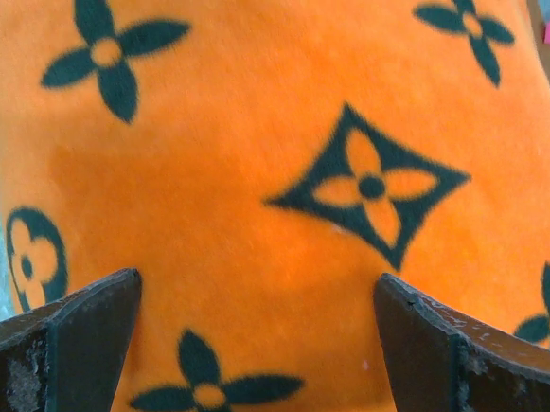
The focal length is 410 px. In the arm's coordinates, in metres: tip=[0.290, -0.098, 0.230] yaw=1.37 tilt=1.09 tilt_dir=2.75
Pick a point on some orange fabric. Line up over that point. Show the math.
Orange fabric: at (269, 218)
Spot straight below the gripper: (254, 277)
Gap right in the image ≈ 0.005 m
Gap up in the image ≈ 0.021 m
Image right, in the arm's axes = (cos(yaw), sin(yaw)) = (cos(1.37), sin(1.37)) = (0.199, 0.980)
Image up, in the arm's axes = (-sin(yaw), cos(yaw)) = (-0.980, 0.199)
Move = gap right × image right + gap up × image up = 0.005 × (0.199, 0.980) + 0.021 × (-0.980, 0.199) = (-0.020, 0.009) m
New position = tip + move = (0.290, -0.098) + (-0.020, 0.009) = (0.270, -0.089) m
Length of the move = √((-0.020)² + 0.009²) = 0.022 m
Lined up before the move (within 0.02 m)? 0.022 ≥ 0.02, so no
